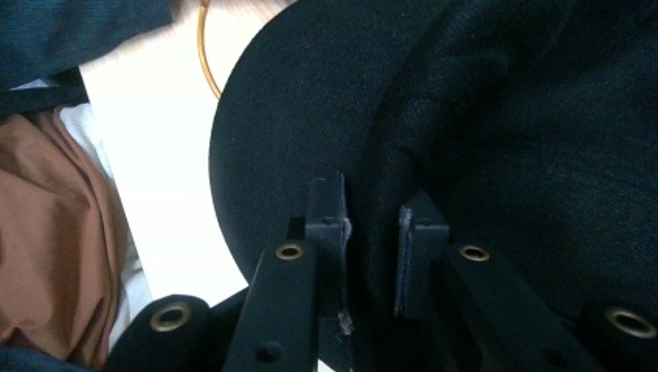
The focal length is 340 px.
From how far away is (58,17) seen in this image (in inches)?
13.45

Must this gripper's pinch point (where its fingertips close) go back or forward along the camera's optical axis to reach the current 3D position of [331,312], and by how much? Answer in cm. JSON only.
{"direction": "back", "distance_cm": 2.9}

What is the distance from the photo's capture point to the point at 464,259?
0.070 m

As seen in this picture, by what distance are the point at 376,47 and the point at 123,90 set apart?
15.07 inches

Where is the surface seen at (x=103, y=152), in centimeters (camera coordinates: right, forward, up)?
(-27.5, 40.8, 4.0)

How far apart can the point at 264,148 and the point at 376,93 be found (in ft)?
0.187

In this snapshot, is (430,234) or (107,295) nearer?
(430,234)

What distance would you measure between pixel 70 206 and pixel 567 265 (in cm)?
45.7

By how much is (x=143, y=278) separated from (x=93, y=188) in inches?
4.85

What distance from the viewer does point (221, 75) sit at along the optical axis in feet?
1.319

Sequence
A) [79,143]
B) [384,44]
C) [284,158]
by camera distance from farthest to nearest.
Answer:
1. [79,143]
2. [284,158]
3. [384,44]

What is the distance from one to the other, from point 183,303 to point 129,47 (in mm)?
446

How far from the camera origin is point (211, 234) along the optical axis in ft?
1.237

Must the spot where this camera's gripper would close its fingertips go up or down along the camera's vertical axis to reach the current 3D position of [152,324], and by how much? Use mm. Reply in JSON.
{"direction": "down", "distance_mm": 17}

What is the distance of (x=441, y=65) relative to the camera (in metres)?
0.086

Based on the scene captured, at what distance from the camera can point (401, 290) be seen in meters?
0.083

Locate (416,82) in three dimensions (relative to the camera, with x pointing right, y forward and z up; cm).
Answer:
(2.3, 8.8, 2.7)

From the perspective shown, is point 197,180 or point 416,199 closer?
point 416,199

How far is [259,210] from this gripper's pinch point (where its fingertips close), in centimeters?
5.9

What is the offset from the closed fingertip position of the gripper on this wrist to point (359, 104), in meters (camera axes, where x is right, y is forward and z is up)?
(0.003, 0.014, 0.037)

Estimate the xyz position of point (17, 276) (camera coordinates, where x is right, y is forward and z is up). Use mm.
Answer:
(-319, 344, -94)

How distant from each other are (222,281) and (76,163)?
229 mm

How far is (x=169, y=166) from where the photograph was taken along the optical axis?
38.6 cm

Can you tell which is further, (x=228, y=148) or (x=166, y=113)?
(x=166, y=113)

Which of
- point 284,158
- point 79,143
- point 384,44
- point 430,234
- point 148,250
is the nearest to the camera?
point 430,234

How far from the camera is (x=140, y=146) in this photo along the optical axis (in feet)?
1.274

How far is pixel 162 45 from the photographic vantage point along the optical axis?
1.331 ft
